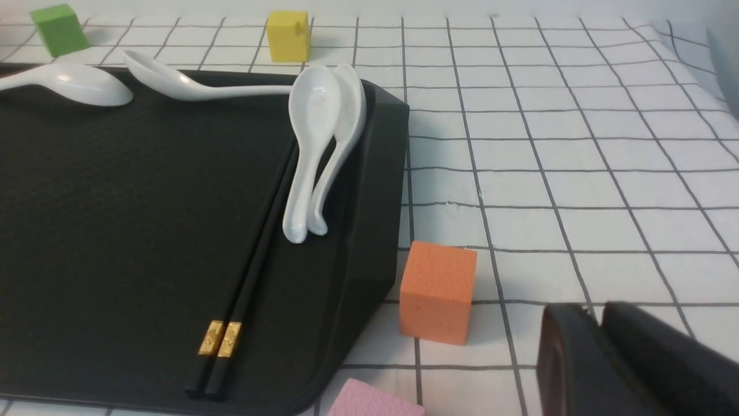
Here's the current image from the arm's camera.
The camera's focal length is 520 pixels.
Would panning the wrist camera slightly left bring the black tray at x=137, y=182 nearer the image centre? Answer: yes
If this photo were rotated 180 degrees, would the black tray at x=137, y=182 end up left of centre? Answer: no
